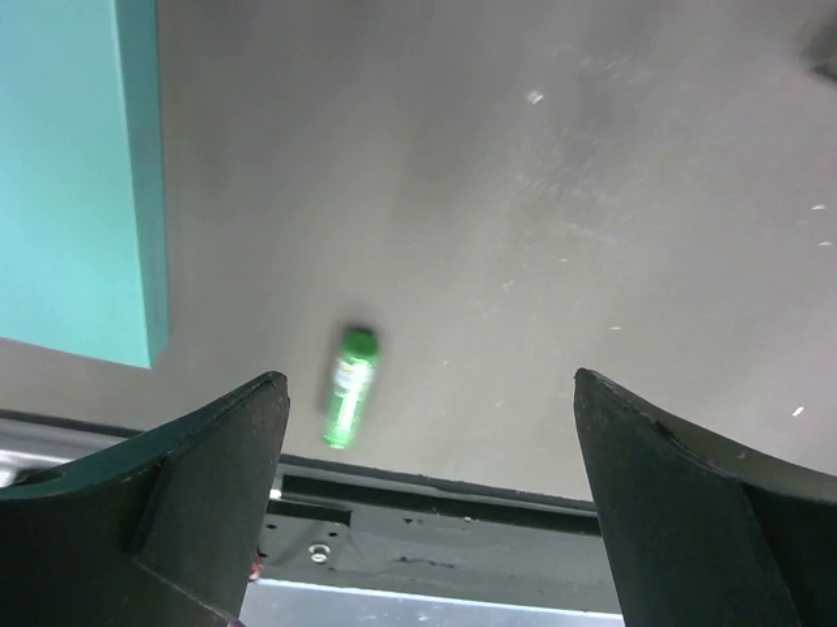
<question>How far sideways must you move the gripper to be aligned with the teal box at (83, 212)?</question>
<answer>11.6 cm left</answer>
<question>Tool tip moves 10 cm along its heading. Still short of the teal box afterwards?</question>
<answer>no</answer>
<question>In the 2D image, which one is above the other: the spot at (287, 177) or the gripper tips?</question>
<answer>the spot at (287, 177)</answer>
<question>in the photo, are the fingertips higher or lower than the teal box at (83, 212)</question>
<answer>lower</answer>
